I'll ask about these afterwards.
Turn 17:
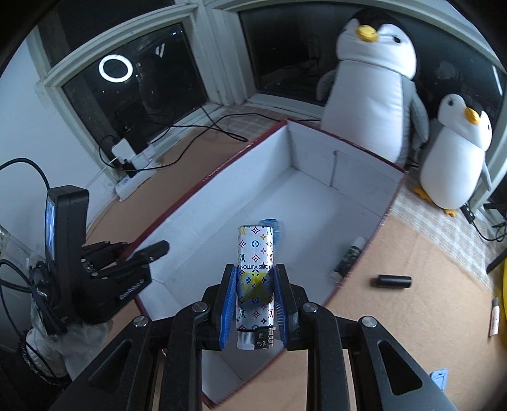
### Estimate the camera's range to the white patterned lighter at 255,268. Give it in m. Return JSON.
{"value_m": 0.115}

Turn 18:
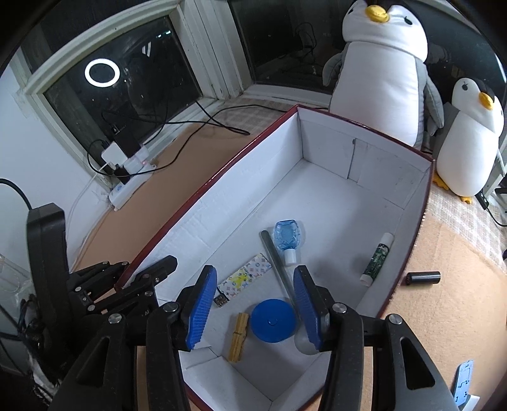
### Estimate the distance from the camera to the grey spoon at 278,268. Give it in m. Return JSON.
{"value_m": 0.228}

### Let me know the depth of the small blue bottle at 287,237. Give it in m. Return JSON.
{"value_m": 0.235}

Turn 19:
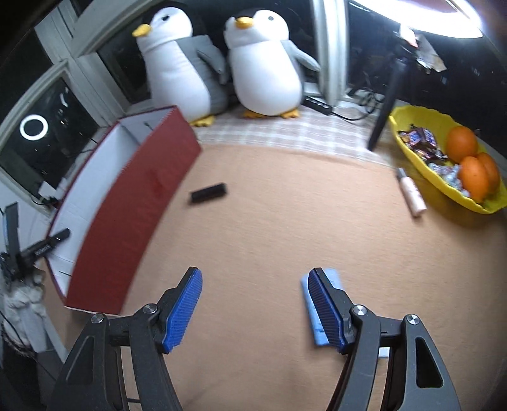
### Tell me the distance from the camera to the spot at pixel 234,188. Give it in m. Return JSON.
{"value_m": 0.272}

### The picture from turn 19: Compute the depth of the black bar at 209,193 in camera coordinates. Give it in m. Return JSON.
{"value_m": 0.262}

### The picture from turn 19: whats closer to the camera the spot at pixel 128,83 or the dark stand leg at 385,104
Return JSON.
{"value": "dark stand leg at 385,104"}

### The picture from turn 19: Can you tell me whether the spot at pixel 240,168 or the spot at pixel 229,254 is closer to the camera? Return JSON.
{"value": "spot at pixel 229,254"}

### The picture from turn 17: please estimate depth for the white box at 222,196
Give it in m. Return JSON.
{"value_m": 0.265}

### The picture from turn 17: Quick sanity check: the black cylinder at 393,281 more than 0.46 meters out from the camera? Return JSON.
{"value": false}

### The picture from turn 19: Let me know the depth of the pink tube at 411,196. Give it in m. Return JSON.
{"value_m": 0.195}

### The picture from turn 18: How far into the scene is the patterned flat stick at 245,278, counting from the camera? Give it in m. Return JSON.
{"value_m": 0.222}

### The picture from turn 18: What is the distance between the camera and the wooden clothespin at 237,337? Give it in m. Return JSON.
{"value_m": 0.190}

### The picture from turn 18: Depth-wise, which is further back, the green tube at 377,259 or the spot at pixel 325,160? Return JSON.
{"value": "spot at pixel 325,160"}

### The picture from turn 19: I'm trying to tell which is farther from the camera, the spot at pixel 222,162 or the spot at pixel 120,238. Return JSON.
{"value": "spot at pixel 222,162"}

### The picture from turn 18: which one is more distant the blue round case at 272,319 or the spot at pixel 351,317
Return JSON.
{"value": "blue round case at 272,319"}

